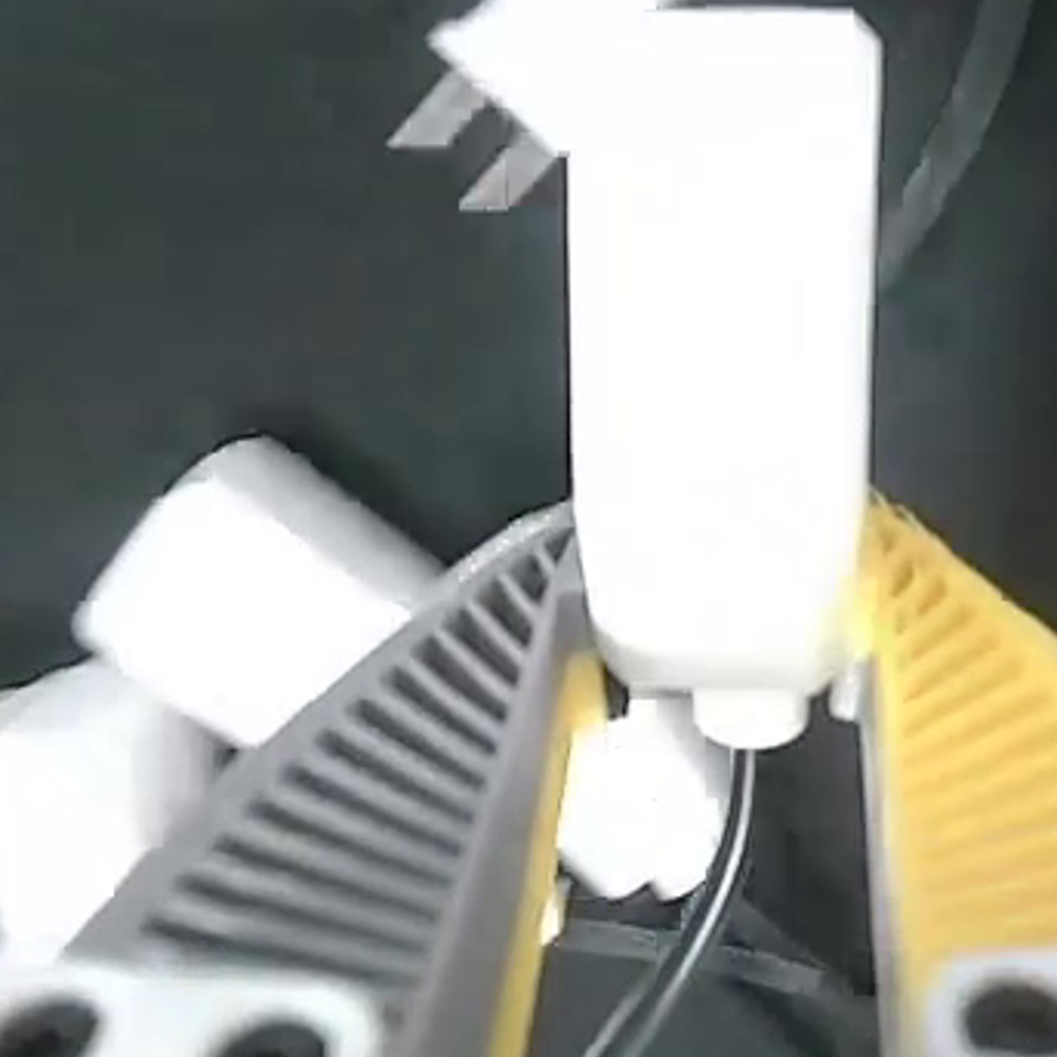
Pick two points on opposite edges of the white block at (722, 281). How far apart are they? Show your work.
True span ≈ 5.7 cm
Edges: (722, 10), (722, 694)
Span in the image = 694 - 10 = 684 px
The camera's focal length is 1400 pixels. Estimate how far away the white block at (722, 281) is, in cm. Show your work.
Distance = focal length × true span / span in the image = 1400 × 5.7 / 684 = 11.7 cm
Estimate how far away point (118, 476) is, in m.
0.222
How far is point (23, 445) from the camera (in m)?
0.222
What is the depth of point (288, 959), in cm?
7.8
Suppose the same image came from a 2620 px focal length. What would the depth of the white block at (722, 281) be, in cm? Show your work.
Distance = focal length × true span / span in the image = 2620 × 5.7 / 684 = 21.8 cm
